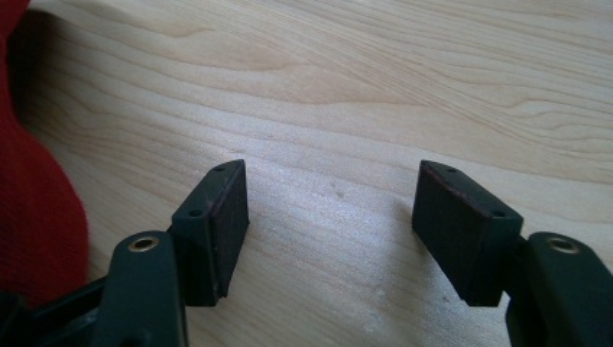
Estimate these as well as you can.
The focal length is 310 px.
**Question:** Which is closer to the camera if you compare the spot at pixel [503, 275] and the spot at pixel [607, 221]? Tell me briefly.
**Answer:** It's the spot at pixel [503, 275].

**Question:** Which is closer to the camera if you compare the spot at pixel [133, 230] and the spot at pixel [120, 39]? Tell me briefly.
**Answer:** It's the spot at pixel [133, 230].

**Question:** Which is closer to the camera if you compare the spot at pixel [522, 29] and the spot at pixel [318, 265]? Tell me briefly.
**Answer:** It's the spot at pixel [318, 265].

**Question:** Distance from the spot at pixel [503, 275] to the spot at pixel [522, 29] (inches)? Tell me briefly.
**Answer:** Estimated: 5.9 inches.

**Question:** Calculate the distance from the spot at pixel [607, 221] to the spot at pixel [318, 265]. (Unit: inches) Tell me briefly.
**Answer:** It's about 4.0 inches.

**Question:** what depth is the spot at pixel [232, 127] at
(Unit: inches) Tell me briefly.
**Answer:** Approximately 5.0 inches.

